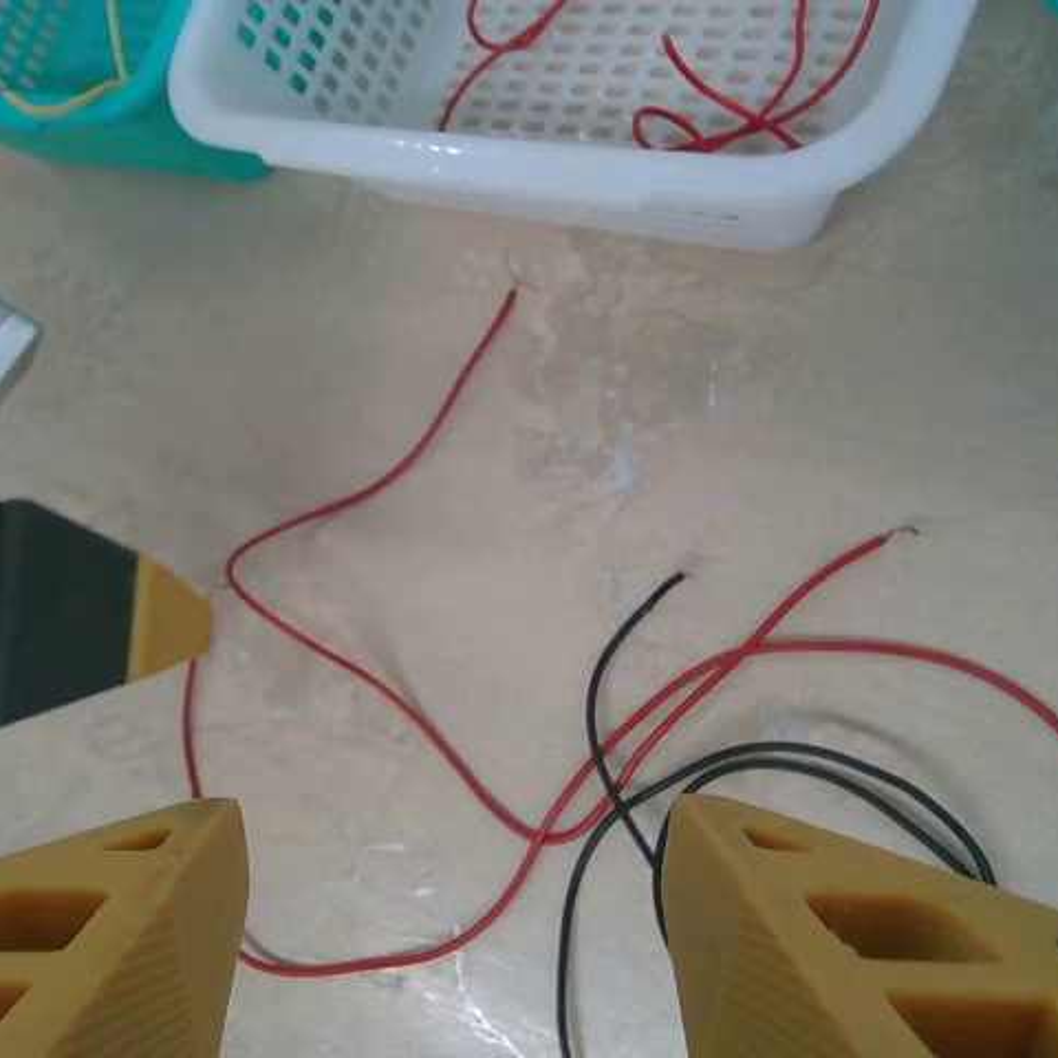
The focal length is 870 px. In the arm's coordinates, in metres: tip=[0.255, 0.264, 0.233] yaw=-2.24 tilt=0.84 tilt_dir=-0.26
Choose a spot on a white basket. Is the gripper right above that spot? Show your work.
White basket: pixel (327, 87)
Spot straight below the gripper: (732, 798)
Gap right in the picture ≈ -0.132 m
Gap up in the picture ≈ 0.287 m
Picture right, in the arm's axes = (cos(yaw), sin(yaw)) = (cos(-2.24), sin(-2.24)) = (-0.620, -0.784)
Picture up, in the arm's axes = (-sin(yaw), cos(yaw)) = (0.784, -0.620)
Move = gap right × picture right + gap up × picture up = -0.132 × (-0.620, -0.784) + 0.287 × (0.784, -0.620) = (0.307, -0.074) m
New position = tip + move = (0.255, 0.264) + (0.307, -0.074) = (0.562, 0.190) m
Length of the move = √(0.307² + (-0.074)²) = 0.316 m
Lined up (within 0.02 m)? 0.316 ≥ 0.02, so no
